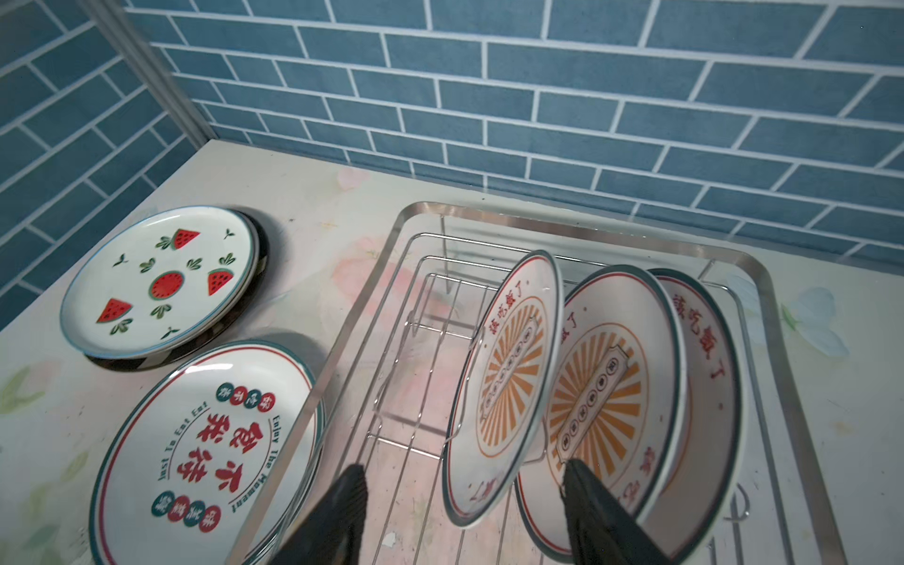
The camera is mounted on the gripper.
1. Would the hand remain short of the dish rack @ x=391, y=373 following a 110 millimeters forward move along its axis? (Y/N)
Y
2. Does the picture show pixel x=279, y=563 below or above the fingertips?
below
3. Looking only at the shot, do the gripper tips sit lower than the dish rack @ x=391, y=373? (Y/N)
Y
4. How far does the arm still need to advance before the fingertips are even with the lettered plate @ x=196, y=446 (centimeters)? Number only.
15.8
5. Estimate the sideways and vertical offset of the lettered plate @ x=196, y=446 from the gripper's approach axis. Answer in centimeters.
left by 25.8 / down by 17.6
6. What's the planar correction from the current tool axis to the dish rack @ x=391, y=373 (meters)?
left by 0.070 / down by 0.135
